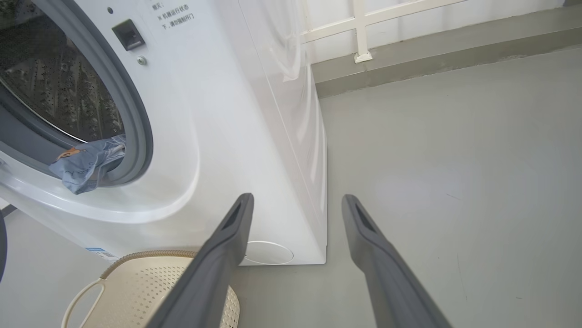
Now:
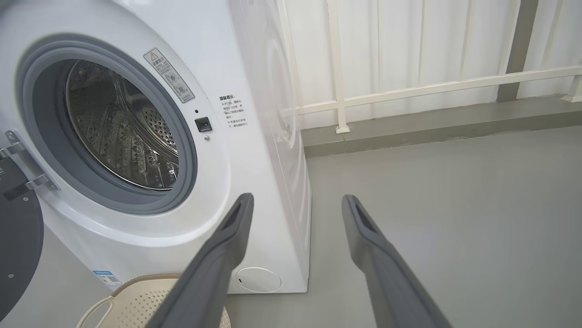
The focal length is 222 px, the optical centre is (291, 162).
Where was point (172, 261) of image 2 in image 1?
[164, 236]
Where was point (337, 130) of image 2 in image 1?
[356, 58]
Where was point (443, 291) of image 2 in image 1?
[506, 258]
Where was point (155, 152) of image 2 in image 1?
hidden
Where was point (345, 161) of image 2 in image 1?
[367, 98]
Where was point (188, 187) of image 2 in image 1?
[145, 146]
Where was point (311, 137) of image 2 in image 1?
[324, 71]
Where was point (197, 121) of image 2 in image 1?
[117, 30]
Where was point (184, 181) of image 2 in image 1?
[136, 137]
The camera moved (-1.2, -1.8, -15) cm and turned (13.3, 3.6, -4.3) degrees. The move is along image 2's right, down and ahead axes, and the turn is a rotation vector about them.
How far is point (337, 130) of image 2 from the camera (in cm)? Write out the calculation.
In image 1: (356, 58)
Lens distortion: small
With the camera's turn undone = (356, 58) rotated by (-13.3, -3.6, 4.3) degrees = (342, 121)
Disparity in y = 121 - 130 = -9 px, too small to triangulate
Depth by eye ≈ 115.5 cm
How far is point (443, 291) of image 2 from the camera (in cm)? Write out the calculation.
In image 1: (506, 258)
Lens distortion: too large to triangulate
Depth by eye ≈ 47.6 cm
